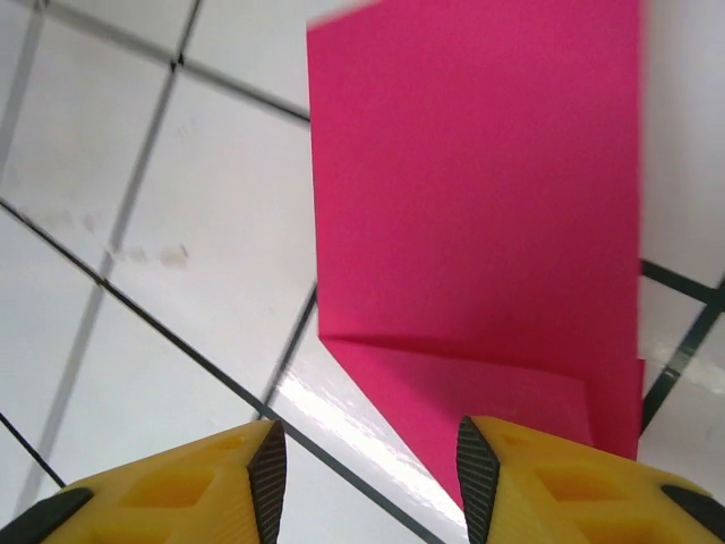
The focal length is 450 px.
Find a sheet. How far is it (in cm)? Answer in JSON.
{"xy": [475, 193], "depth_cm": 12.8}
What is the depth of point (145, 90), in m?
0.19
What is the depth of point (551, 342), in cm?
11.9
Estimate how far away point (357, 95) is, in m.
0.14
